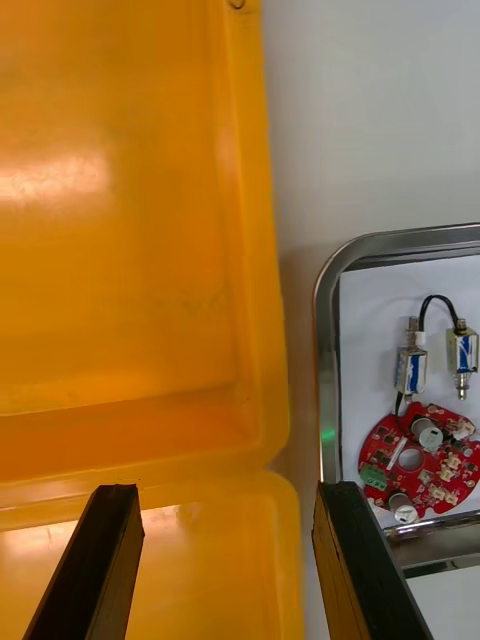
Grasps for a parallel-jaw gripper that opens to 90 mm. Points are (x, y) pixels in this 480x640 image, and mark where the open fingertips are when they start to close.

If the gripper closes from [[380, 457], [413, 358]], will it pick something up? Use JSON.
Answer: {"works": false, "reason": "finger_hits_object"}

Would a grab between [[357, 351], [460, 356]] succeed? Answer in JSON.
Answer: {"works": false, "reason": "blocked"}

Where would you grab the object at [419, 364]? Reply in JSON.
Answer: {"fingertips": [[383, 350], [435, 355]]}

